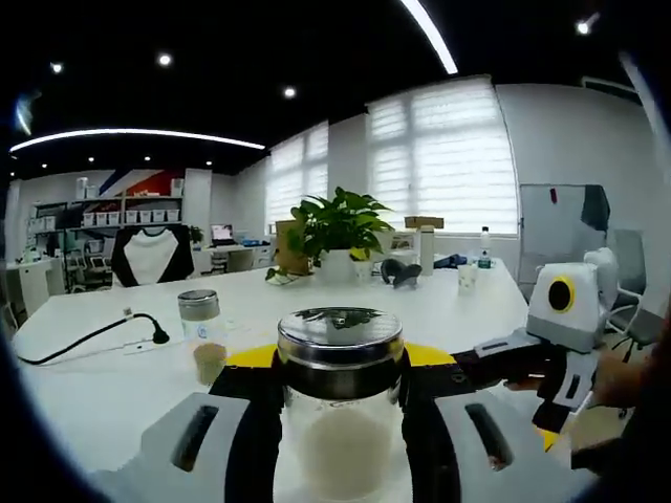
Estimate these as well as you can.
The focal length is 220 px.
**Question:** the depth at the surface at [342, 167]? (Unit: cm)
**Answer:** roughly 283.0 cm

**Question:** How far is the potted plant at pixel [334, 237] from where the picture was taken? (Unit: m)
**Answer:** roughly 0.806 m

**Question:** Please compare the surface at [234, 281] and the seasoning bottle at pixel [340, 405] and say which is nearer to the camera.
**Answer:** the seasoning bottle at pixel [340, 405]

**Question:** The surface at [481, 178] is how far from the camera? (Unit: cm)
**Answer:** roughly 178.8 cm

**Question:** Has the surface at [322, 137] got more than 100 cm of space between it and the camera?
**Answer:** yes

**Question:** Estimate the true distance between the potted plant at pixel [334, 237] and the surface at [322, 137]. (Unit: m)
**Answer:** roughly 2.811 m

